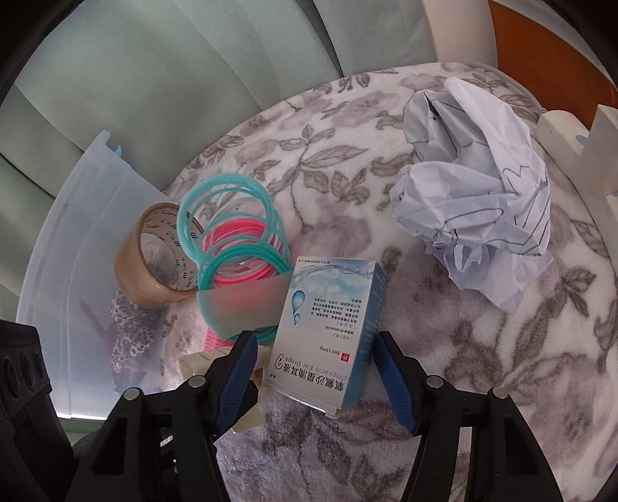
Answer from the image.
For this image, determine the depth of the point at (304, 314). 11.5 cm
I want to know how far the point at (185, 256) is from the camera. 22.8 cm
depth check: the point at (180, 274) vs the point at (297, 182), which is farther The point at (180, 274)
What is the depth value of the point at (120, 302)? 17.1 cm
The point at (185, 256) and the point at (248, 336): distance? 16.6 cm
How far off is the point at (120, 302) from the point at (304, 314)? 19.0 cm
Find the distance between the point at (494, 347) and the camera. 8.7 cm
Would the point at (248, 336) be more than 5.6 cm from the camera in this shot? (Y/N) Y
